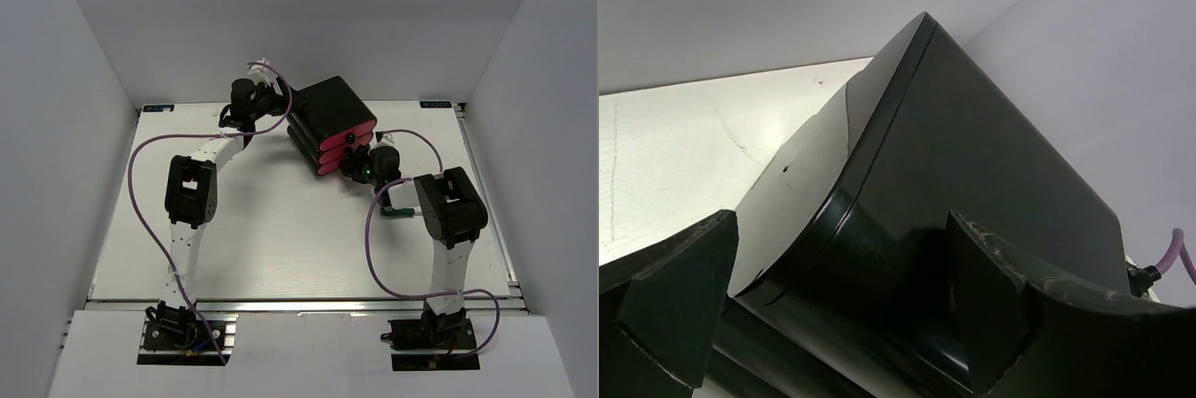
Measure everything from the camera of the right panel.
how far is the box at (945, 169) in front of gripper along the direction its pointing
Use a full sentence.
Along the gripper's pointing direction, the box at (945, 169) lies ahead of the fingertips by 3.0 cm.
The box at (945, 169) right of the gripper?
yes
